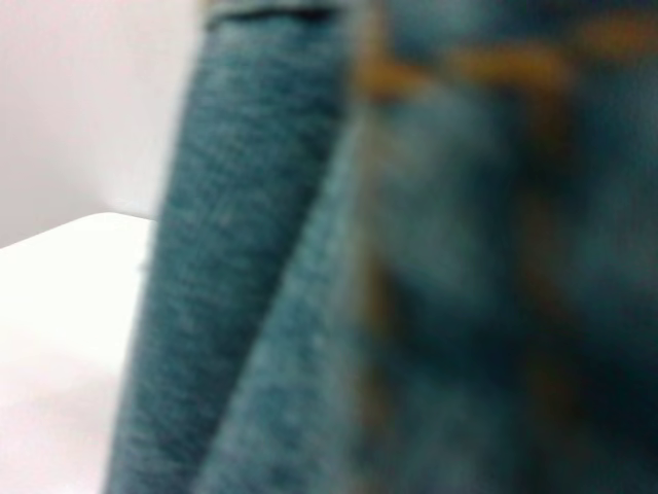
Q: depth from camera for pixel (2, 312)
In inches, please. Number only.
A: 19
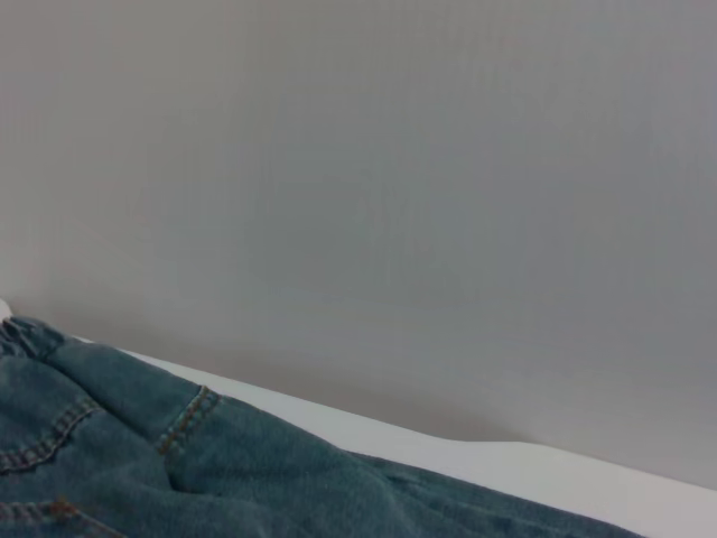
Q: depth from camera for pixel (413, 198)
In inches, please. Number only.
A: 14
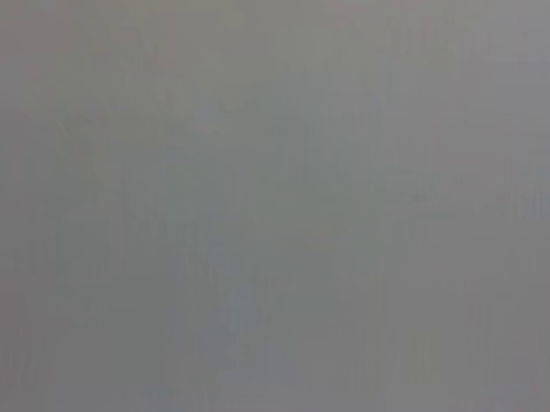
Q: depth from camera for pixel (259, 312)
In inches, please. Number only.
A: 17
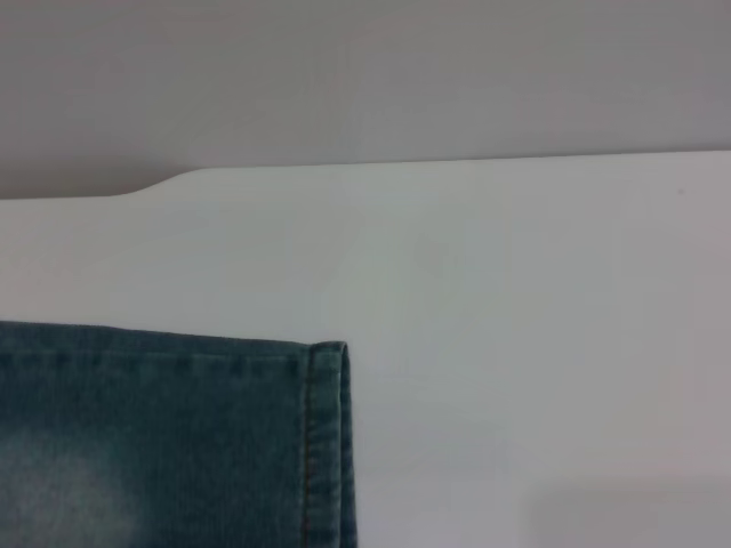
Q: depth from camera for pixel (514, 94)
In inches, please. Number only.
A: 17
